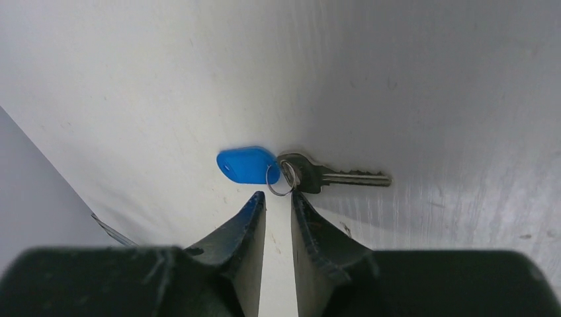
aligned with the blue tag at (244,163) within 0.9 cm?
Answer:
No.
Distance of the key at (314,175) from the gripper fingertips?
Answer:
2.8 cm.
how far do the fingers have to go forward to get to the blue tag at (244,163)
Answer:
1.7 cm.
